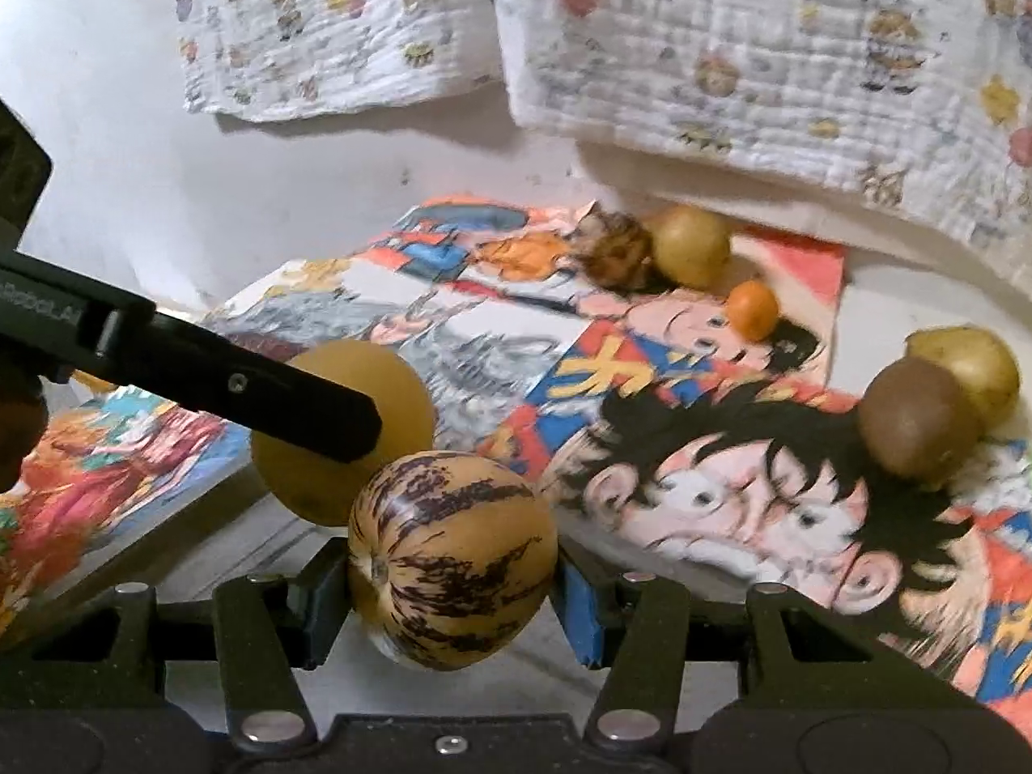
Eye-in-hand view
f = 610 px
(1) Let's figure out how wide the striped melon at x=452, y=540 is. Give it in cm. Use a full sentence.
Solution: The real width of the striped melon at x=452, y=540 is roughly 4.1 cm.
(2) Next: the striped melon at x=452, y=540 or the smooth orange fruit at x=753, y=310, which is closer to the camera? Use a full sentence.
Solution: Comparing the striped melon at x=452, y=540 and the smooth orange fruit at x=753, y=310, the smaller distance from the camera belongs to the striped melon.
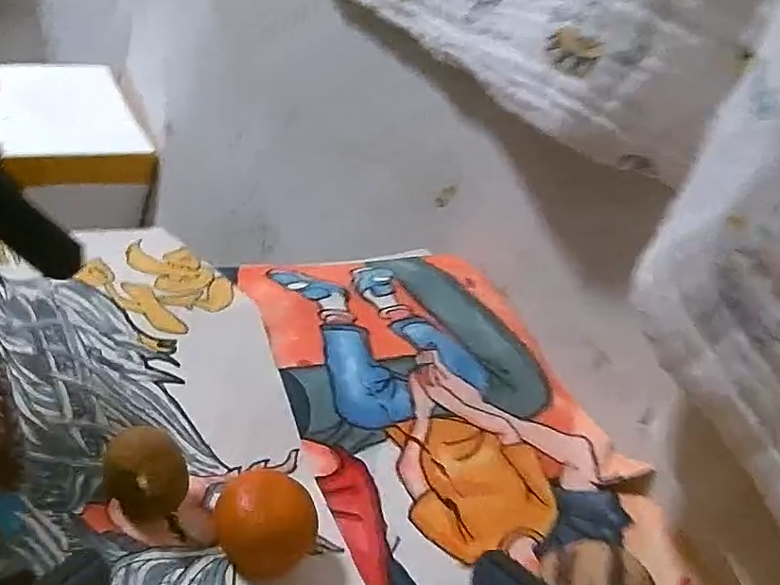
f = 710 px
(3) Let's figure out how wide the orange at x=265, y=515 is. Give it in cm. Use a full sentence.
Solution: The real width of the orange at x=265, y=515 is roughly 3.2 cm.
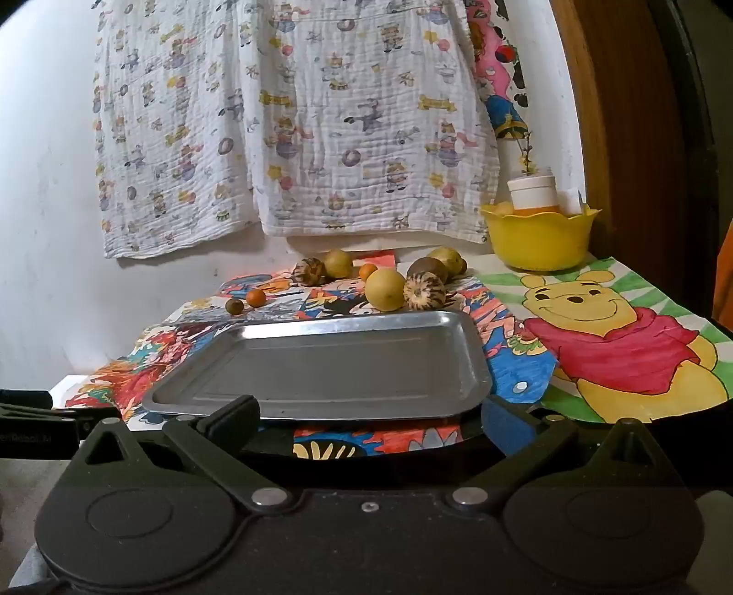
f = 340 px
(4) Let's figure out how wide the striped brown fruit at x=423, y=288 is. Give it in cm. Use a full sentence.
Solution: The real width of the striped brown fruit at x=423, y=288 is roughly 4.9 cm.
